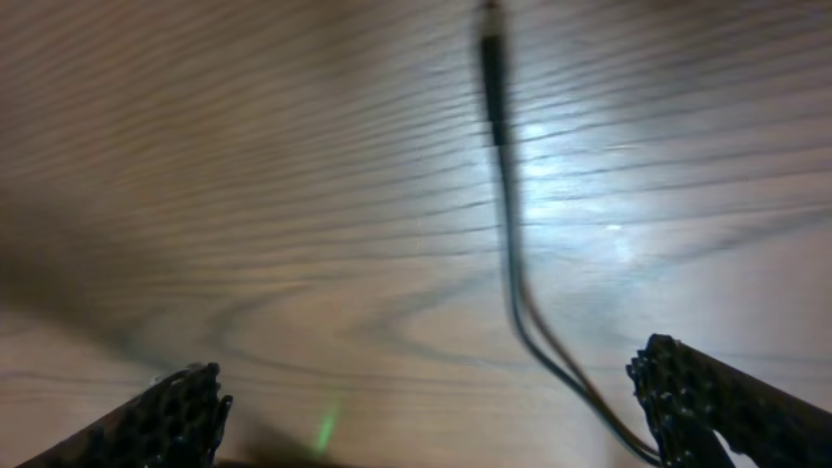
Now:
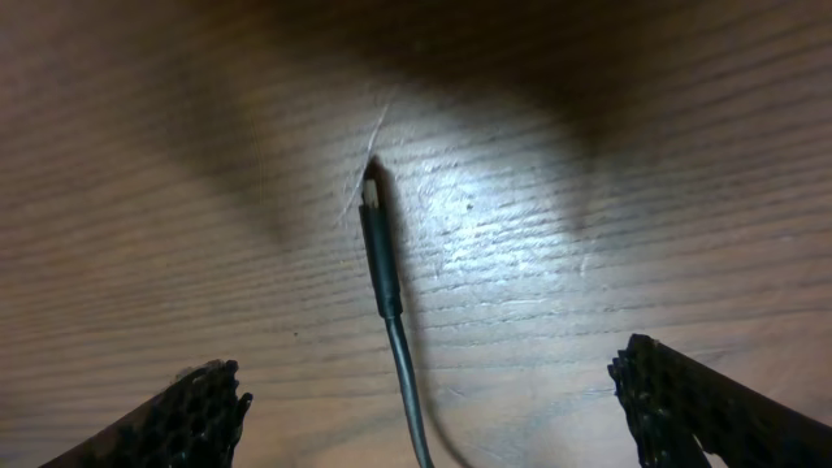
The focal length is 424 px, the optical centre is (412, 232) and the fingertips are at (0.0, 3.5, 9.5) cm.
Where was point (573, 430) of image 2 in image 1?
[656, 300]
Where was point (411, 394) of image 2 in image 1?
[507, 253]
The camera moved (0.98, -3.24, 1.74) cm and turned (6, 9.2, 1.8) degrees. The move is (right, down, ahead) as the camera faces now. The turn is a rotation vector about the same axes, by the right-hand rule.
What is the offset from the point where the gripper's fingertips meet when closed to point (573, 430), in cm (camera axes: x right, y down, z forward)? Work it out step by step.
In image 1: (656, 300)
Lens distortion: small
Without the rotation = (656, 300) rotated by (-6, -9.2, -1.8) degrees = (579, 333)
Disparity in y = 333 - 430 = -97 px
Pixels from centre = 333 - 232 = 101 px
Depth = (focal length * move down - pixels from centre * move ahead) / disparity = (424 * (-3.24) - 101 * 1.74) / (-97) = (-1373.76 - 175.74) / (-97) = -1549.5 / (-97) = 16.0 cm
Right of the camera ~ 6.2 cm
Down from the camera ~ 7.6 cm
From the fingertips = (right, down, depth) - fingertips = (6.2, 7.6, 16.0) - (0.0, 3.5, 9.5) = (6.2, 4.1, 6.5) cm
Would the fingertips close on that exact spot? no
